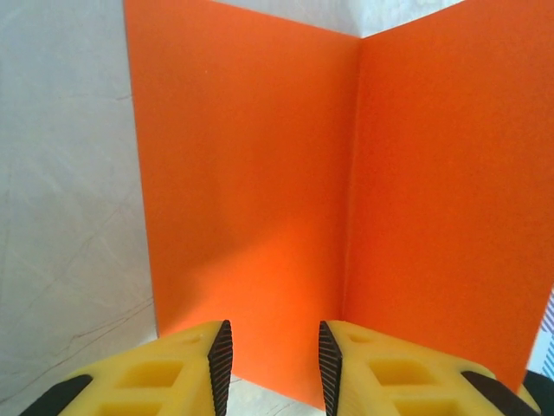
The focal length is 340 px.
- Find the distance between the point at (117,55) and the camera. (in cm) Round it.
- Approximately 7cm.
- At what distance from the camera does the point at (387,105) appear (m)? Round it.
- Roughly 0.12m.
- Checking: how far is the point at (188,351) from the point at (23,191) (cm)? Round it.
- Around 5cm.
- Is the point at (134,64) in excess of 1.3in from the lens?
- yes
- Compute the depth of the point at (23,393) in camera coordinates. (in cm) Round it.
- Maybe 7cm.
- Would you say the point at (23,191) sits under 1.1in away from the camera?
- no
